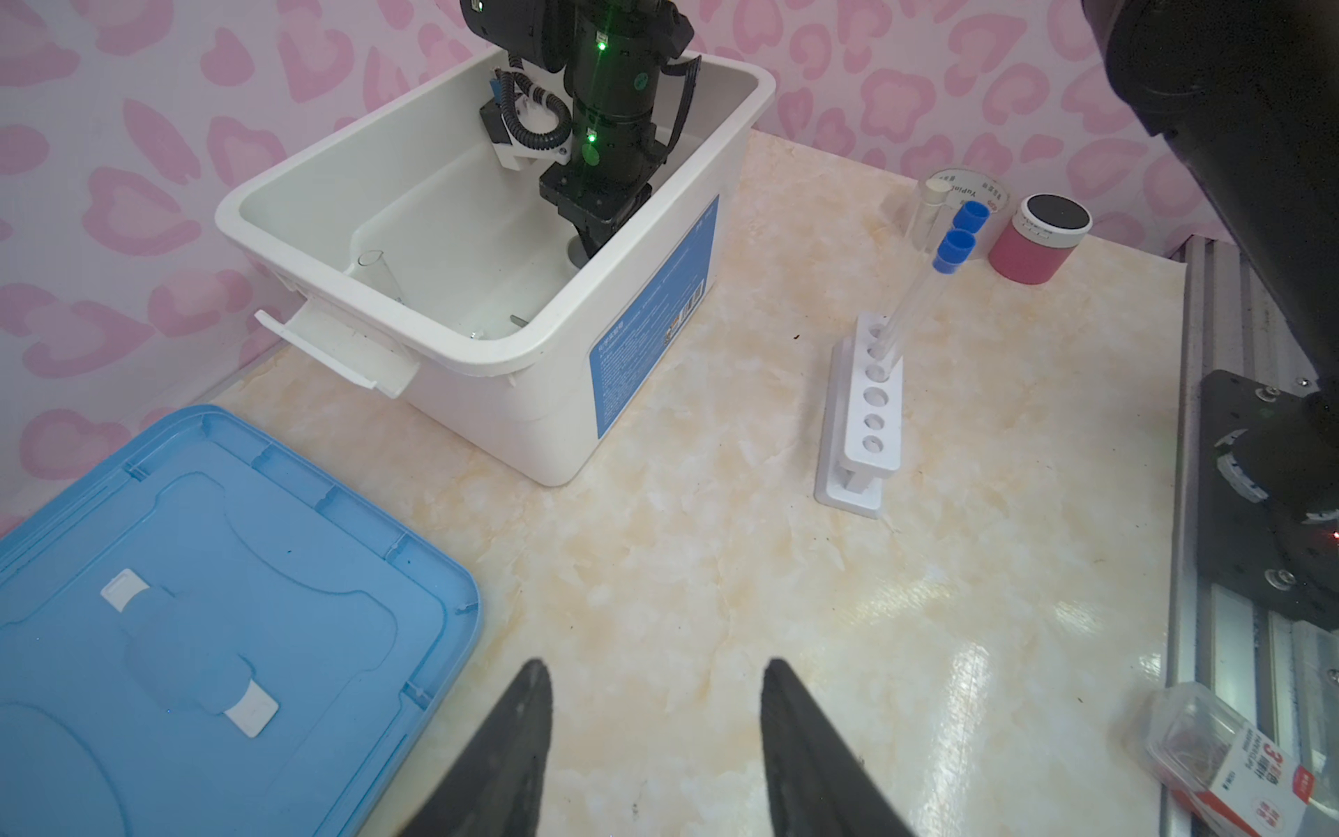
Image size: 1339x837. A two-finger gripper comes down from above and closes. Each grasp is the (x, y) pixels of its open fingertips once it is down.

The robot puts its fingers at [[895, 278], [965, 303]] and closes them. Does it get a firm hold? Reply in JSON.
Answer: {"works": true}

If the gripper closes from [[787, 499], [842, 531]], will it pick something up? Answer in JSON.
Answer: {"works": false, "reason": "misses"}

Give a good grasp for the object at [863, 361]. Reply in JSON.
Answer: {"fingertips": [[900, 281], [967, 293]]}

